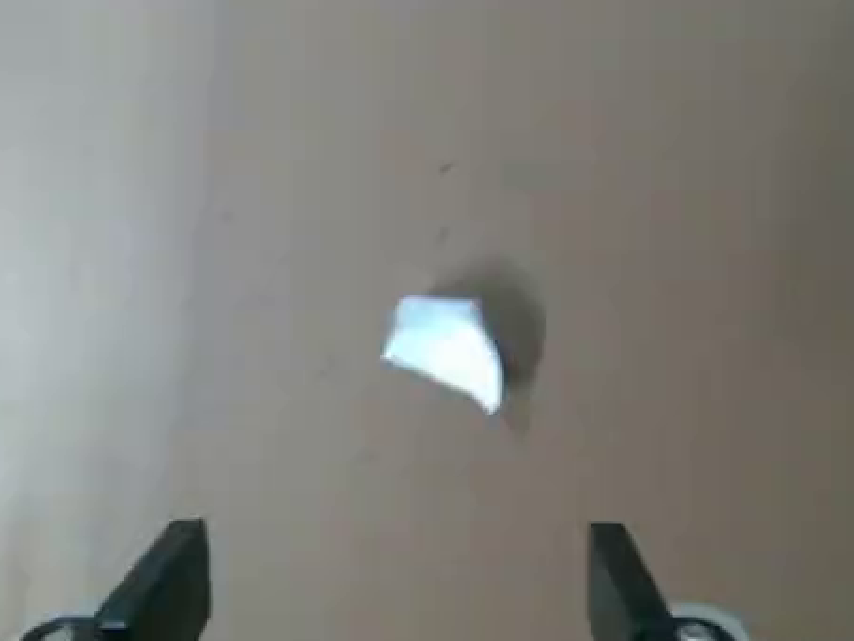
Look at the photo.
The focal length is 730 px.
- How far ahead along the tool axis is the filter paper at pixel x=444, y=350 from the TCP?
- 23.5 cm
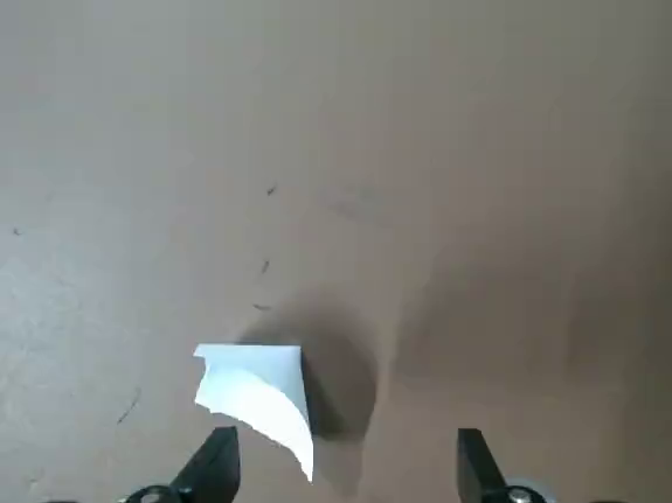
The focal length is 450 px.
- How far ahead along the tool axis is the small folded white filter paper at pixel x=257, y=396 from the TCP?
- 4.5 cm
